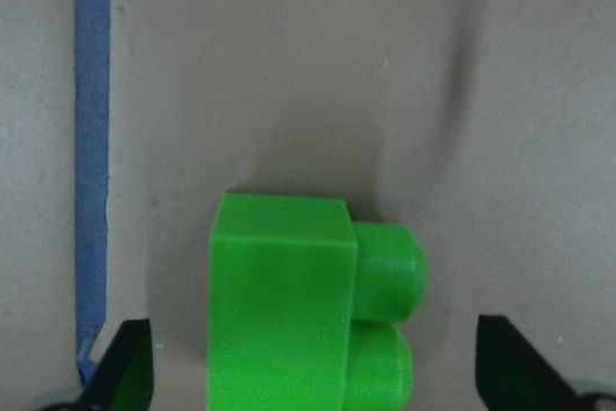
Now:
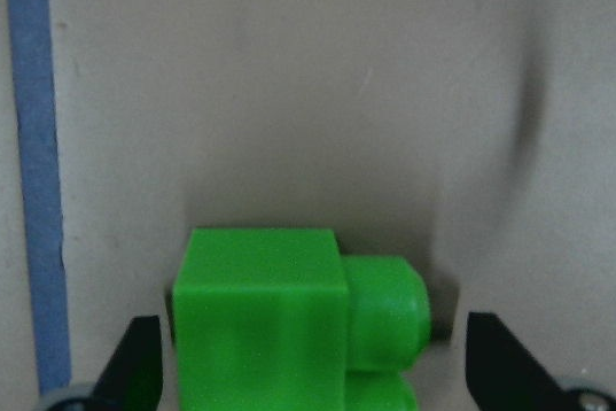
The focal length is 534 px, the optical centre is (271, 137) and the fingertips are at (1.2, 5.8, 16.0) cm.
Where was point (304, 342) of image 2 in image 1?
[318, 289]
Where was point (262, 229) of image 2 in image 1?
[282, 195]
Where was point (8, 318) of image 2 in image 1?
[54, 263]
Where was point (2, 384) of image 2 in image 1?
[44, 322]
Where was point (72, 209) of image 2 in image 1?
[118, 170]
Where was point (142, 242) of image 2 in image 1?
[177, 202]
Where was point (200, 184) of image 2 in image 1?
[231, 153]
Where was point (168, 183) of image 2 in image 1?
[203, 151]
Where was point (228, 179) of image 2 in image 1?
[256, 151]
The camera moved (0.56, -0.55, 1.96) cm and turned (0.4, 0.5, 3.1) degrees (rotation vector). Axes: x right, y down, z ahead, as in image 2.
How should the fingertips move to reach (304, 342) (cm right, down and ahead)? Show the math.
Same point in image 1: (318, 289)
Lens distortion: small
Corrected for the turn = (318, 289) rotated by (-0.4, -0.5, -3.1) degrees = (322, 290)
Disparity in y = 290 - 342 = -52 px
Pixels from centre = 290 - 137 = 153 px
Depth = (focal length × move down - pixels from centre × move ahead) / disparity = (534 × (-0.55) - 153 × 1.96) / (-52) = (-293.7 - 299.88) / (-52) = -593.58 / (-52) = 11.4 cm
Right of the camera = (x - centre x) × depth / focal length = (304 - 271) × 11.4 / 534 = 0.7 cm
Down from the camera = (y - centre y) × depth / focal length = (342 - 137) × 11.4 / 534 = 4.4 cm
Offset = (right, down, depth) - fingertips = (0.7, 4.4, 11.4) - (1.2, 5.8, 16.0) = (-0.5, -1.4, -4.6) cm
Would the fingertips close on that exact spot? no
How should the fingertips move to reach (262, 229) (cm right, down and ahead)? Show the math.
Same point in image 1: (282, 195)
Lens distortion: small
Corrected for the turn = (282, 195) rotated by (-0.4, -0.5, -3.1) degrees = (281, 198)
Disparity in y = 198 - 229 = -31 px
Pixels from centre = 198 - 137 = 61 px
Depth = (focal length × move down - pixels from centre × move ahead) / disparity = (534 × (-0.55) - 61 × 1.96) / (-31) = (-293.7 - 119.56) / (-31) = -413.26 / (-31) = 13.3 cm
Right of the camera = (x - centre x) × depth / focal length = (262 - 271) × 13.3 / 534 = -0.2 cm
Down from the camera = (y - centre y) × depth / focal length = (229 - 137) × 13.3 / 534 = 2.3 cm
Offset = (right, down, depth) - fingertips = (-0.2, 2.3, 13.3) - (1.2, 5.8, 16.0) = (-1.4, -3.5, -2.7) cm
Would the fingertips close on that exact spot? no
